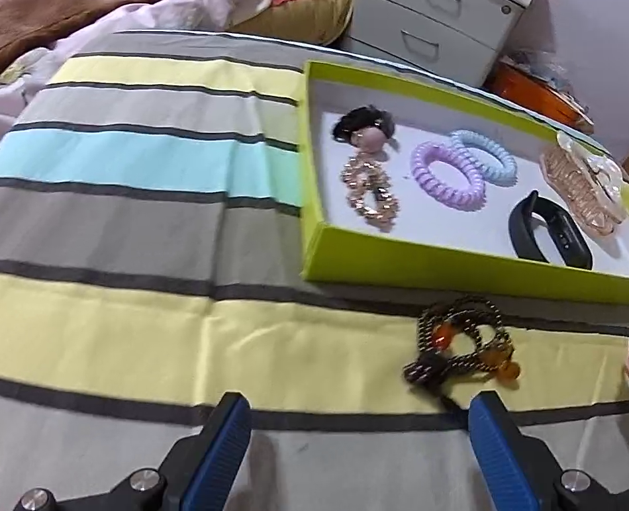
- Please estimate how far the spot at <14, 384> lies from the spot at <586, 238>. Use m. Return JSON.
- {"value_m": 0.351}
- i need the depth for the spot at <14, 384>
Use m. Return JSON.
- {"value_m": 0.117}
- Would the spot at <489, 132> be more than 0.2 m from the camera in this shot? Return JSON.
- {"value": true}
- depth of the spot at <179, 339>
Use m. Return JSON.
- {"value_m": 0.146}
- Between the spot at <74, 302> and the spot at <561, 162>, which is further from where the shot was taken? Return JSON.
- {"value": "spot at <561, 162>"}
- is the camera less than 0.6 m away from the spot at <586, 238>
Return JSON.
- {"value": true}
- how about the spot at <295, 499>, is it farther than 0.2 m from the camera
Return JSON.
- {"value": false}
